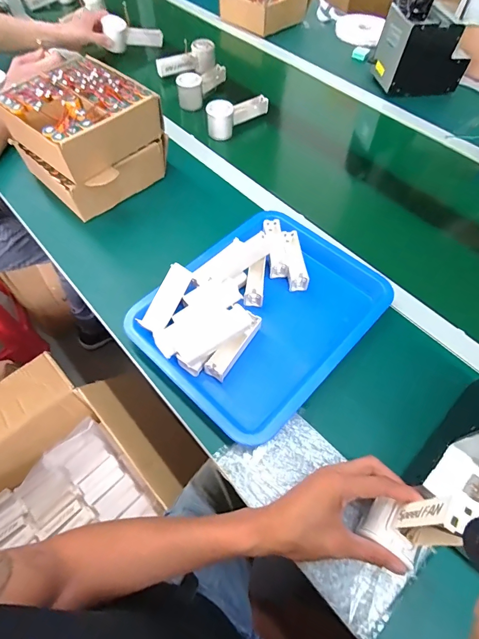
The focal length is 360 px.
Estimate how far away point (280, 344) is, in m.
0.491
